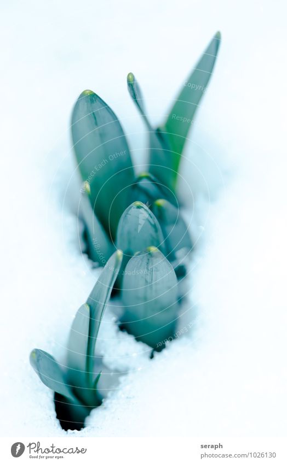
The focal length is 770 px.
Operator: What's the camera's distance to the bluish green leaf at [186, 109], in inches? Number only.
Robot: 11.7
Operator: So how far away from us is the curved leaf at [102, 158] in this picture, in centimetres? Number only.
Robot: 29.5
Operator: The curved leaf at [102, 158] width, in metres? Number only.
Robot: 0.020
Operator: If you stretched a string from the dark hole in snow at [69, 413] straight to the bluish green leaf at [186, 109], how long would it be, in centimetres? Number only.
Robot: 12.3
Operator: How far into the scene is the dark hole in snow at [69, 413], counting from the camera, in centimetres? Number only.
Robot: 27.8
